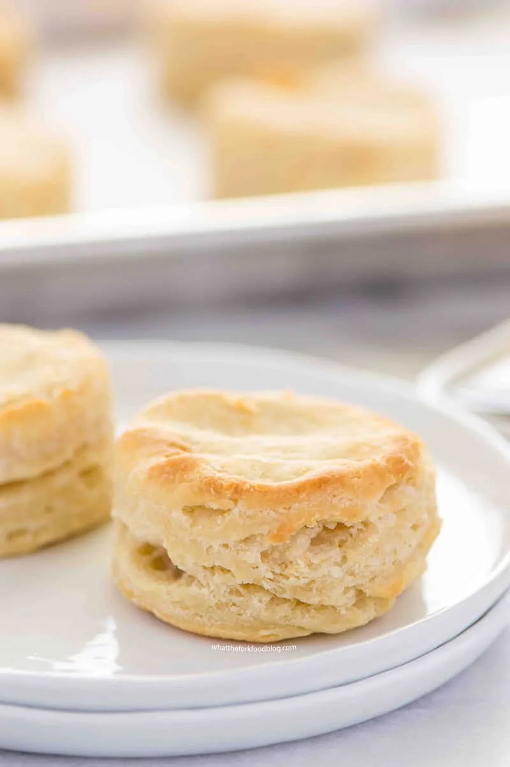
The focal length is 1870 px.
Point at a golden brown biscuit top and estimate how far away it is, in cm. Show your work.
Position in the image: (262, 452)
Edges: (117, 449), (419, 454)
Size in pixels = √((419 − 117)² + (454 − 449)²) = 302 px
True size ≈ 5.5 cm
Depth = focal length × true size / size in pixels = 1870 × 5.5 / 302 = 34.1 cm
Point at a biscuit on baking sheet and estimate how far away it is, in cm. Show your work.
Position in the image: (270, 514)
Edges: (116, 509), (438, 518)
Size in pixels = √((438 − 116)² + (518 − 509)²) = 322 px
True size ≈ 5.7 cm
Depth = focal length × true size / size in pixels = 1870 × 5.7 / 322 = 33.1 cm
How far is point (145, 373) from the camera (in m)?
0.432
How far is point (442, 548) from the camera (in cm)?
35.7
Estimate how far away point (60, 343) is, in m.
0.391
